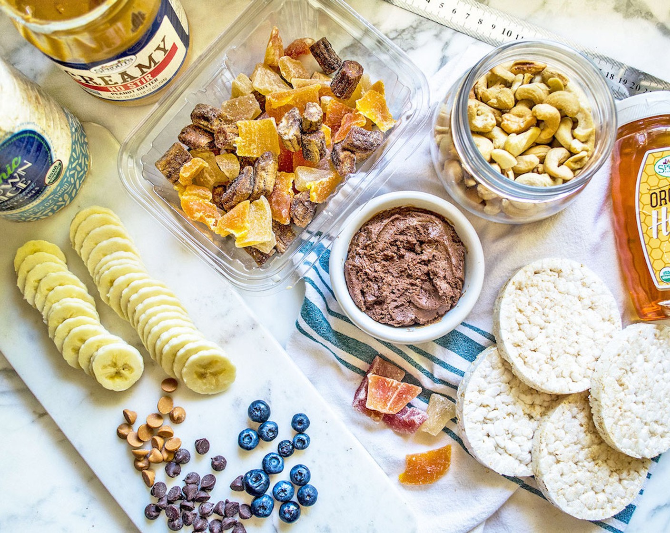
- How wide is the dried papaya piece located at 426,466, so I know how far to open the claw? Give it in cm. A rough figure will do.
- 2 cm
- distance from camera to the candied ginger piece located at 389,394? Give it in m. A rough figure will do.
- 0.60 m
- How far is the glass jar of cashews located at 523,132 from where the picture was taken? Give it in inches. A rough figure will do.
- 22 in
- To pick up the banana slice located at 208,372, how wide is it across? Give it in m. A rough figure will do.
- 0.04 m
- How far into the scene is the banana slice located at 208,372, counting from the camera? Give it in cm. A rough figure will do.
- 60 cm
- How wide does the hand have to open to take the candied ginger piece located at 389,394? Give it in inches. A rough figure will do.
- 1 in
